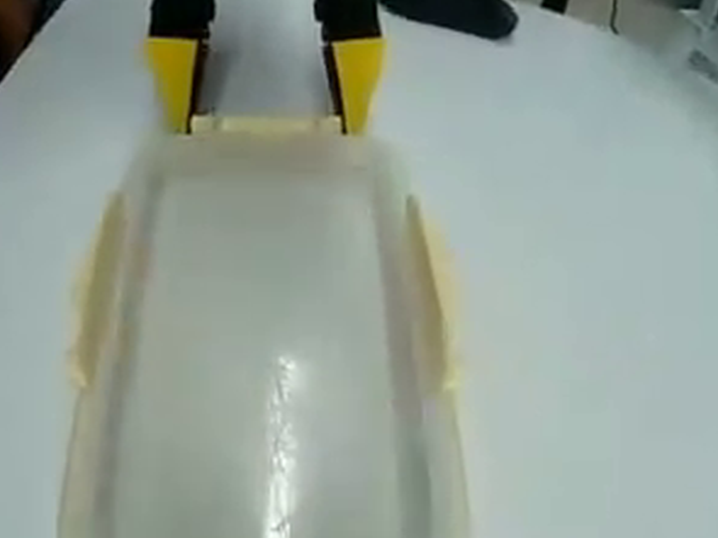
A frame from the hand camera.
Depth to the point at (590, 393), please. (Unit: inches) Round it. Reply in plain English.
Answer:
The point at (590, 393) sits about 7 inches away.
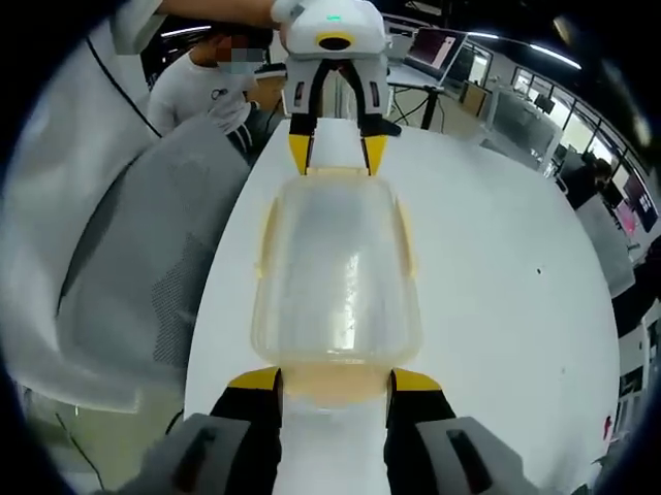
Depth to the point at (495, 144), please. (Unit: inches) Round it. Reply in plain English.
Answer:
The point at (495, 144) sits about 35 inches away.
